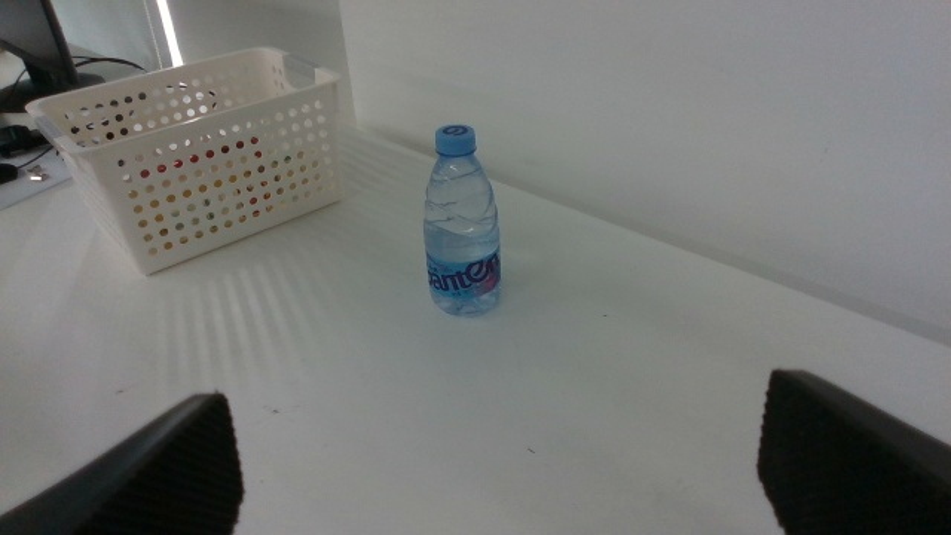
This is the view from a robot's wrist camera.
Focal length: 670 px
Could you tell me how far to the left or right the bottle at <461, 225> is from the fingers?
left 0.7 in
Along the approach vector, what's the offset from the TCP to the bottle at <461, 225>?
16.6 in
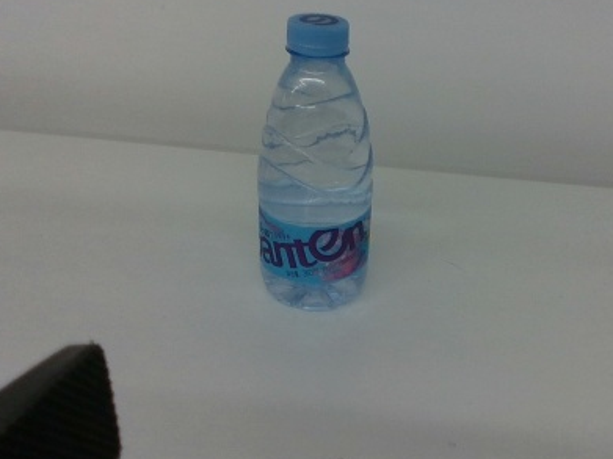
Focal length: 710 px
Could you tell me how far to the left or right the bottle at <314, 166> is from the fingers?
left 1.2 in
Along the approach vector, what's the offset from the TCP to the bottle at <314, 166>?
9.6 in
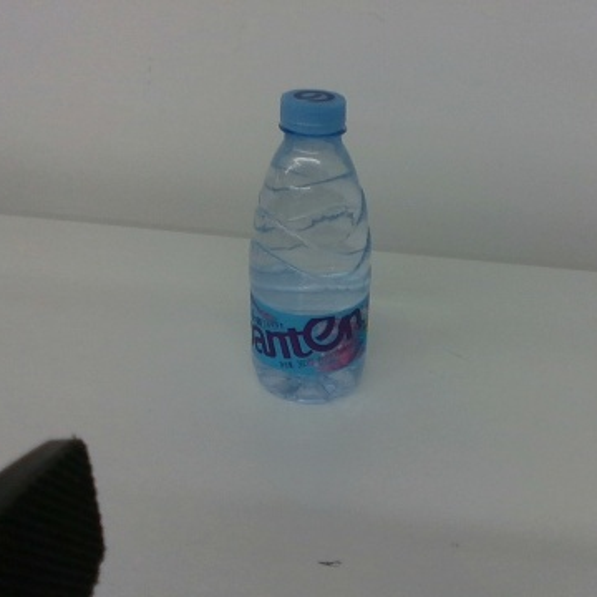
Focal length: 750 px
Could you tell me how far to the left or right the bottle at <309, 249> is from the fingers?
left 1.2 in
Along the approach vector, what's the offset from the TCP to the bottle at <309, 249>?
9.6 in
